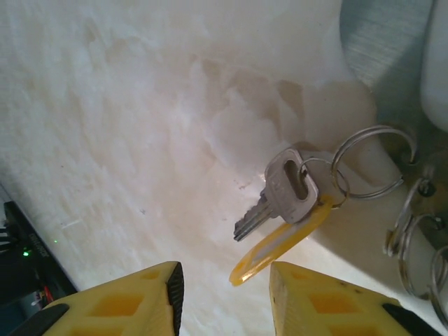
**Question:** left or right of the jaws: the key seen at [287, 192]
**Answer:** right

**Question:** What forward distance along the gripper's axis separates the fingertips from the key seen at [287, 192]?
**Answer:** 0.016 metres

